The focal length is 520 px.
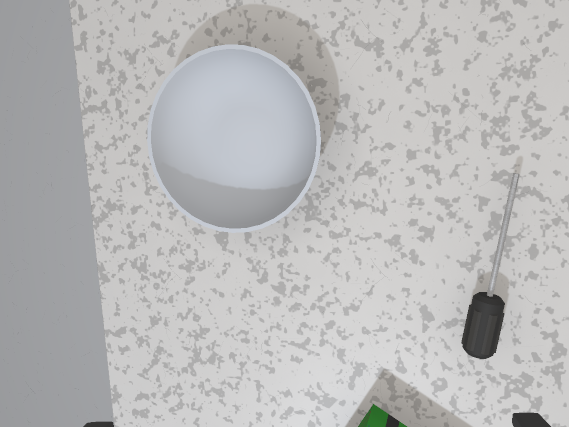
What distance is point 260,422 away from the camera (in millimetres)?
426

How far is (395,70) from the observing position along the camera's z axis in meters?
0.359

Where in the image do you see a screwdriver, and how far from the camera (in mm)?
[487,302], 338 mm

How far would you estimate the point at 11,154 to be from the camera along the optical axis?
1604 mm

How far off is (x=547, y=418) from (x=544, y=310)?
79mm

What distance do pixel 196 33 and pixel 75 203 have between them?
1.280 metres

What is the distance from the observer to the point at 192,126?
401 millimetres

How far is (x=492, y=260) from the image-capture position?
35.4cm

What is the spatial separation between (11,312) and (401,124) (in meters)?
1.652

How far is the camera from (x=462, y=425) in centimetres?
37.5

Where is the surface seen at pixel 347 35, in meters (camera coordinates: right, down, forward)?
(0.045, -0.126, 0.366)

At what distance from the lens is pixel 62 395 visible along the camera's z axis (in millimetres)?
1663

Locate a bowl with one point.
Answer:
[234, 138]

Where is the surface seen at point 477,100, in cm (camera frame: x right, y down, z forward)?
(13.1, -7.7, 34.5)

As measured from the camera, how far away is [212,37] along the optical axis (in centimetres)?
39.7

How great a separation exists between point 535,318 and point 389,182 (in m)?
0.139
